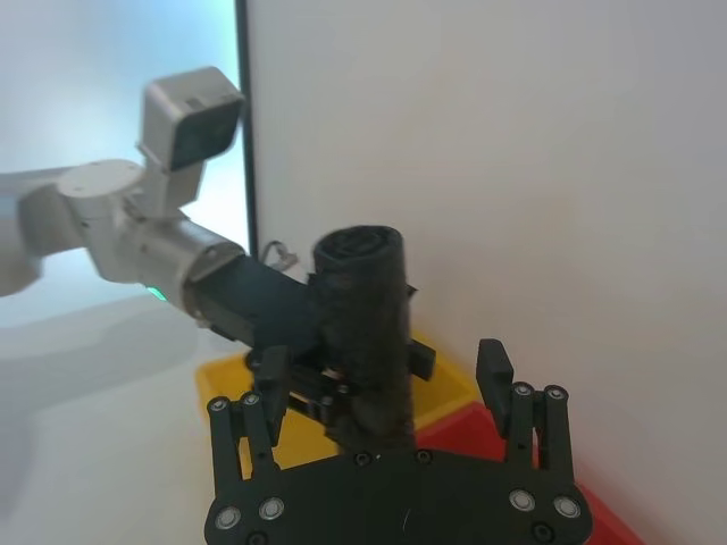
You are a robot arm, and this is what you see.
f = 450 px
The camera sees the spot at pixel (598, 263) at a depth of 0.34 metres.
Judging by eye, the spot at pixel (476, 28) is 0.39 metres from the camera.
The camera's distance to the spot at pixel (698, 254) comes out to 0.28 metres.
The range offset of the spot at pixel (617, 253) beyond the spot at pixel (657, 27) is 0.05 metres.
